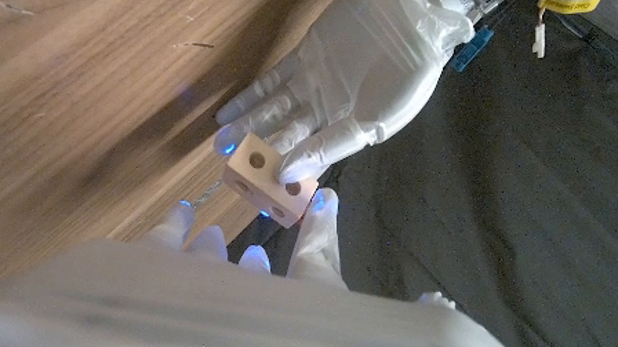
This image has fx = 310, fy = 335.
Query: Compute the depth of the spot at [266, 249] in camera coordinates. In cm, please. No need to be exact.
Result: 63 cm.
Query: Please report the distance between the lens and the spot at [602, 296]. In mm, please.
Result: 703 mm.
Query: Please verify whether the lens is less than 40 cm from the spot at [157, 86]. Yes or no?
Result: Yes.
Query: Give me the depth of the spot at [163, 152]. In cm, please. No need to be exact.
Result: 27 cm.
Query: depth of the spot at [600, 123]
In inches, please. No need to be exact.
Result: 35 in.
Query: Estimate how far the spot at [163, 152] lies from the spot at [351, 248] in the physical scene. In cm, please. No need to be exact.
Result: 48 cm.
